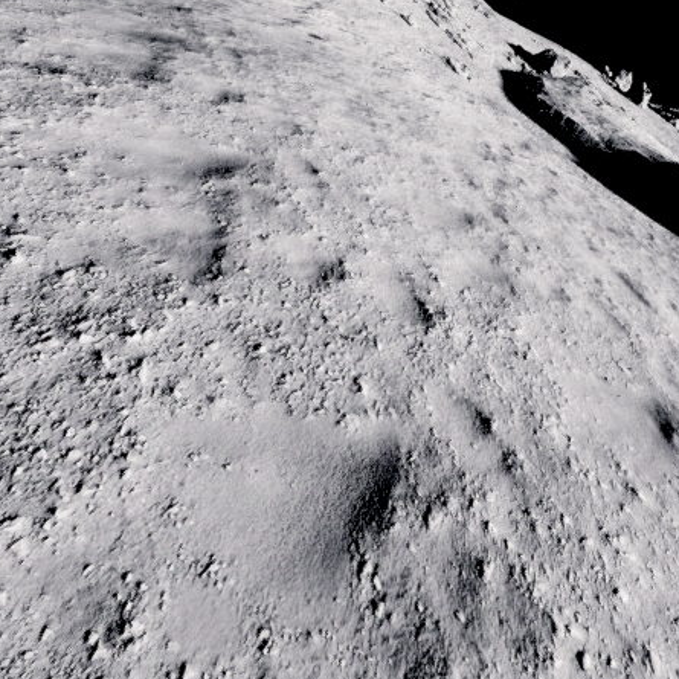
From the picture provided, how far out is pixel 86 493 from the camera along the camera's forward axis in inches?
104

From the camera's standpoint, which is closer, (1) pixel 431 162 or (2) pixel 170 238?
(2) pixel 170 238

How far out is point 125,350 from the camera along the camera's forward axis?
11.1 ft

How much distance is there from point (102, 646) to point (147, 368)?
1.58 m

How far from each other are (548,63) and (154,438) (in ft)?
149

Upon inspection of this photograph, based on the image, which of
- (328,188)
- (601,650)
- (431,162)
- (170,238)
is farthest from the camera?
(431,162)

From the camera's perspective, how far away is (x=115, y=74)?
6.30 m

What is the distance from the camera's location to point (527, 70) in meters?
34.8

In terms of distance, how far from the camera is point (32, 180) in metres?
4.22

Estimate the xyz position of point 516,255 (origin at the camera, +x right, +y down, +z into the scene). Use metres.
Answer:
(2.87, -1.38, 7.64)

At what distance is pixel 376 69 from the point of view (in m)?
14.4

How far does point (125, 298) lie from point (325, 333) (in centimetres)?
158

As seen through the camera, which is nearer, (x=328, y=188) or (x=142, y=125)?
(x=142, y=125)

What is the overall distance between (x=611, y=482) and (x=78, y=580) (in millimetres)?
3974

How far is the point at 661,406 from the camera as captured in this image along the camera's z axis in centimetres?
577

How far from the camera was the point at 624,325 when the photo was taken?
24.2 feet

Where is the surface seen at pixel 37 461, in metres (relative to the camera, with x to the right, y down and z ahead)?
(-1.55, 0.61, 2.68)

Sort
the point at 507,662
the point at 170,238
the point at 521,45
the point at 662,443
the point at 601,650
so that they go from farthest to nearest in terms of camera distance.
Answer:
the point at 521,45 > the point at 662,443 > the point at 170,238 > the point at 601,650 > the point at 507,662

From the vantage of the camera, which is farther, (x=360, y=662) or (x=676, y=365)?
(x=676, y=365)

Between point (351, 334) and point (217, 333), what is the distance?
118 centimetres

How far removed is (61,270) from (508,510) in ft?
12.0

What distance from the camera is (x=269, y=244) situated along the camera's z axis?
486 cm

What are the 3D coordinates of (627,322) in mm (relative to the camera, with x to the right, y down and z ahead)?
(4610, -290, 7538)
